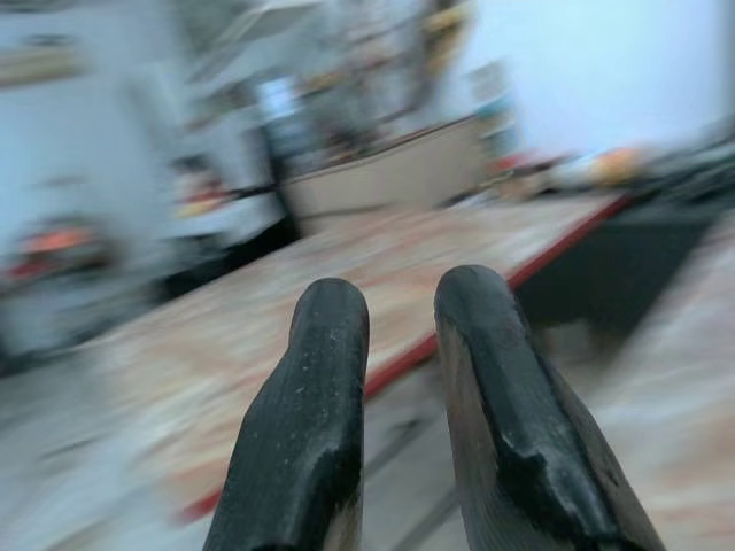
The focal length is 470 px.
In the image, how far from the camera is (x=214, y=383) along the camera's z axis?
63.0 centimetres

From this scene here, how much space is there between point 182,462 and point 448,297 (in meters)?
0.480

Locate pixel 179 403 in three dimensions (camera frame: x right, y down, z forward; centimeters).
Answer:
(-24.8, 17.0, 60.8)

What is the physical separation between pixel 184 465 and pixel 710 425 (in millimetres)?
459

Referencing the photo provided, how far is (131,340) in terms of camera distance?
960 mm

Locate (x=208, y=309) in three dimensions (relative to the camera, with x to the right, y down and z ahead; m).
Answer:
(-0.343, 0.077, 0.992)

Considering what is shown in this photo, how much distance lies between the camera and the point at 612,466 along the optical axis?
6.2 centimetres

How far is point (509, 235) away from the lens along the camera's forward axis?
35.07 inches

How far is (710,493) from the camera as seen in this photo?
0.928 feet

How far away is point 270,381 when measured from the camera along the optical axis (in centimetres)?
7.3

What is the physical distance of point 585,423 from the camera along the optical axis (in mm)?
62

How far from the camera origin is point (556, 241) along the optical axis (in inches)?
31.61

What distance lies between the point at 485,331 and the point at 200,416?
0.554 meters

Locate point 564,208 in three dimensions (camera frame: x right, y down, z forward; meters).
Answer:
(0.393, -0.131, 0.947)

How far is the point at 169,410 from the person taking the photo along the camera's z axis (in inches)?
23.54

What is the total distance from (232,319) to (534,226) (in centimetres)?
60.3

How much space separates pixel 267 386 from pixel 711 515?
0.314 m
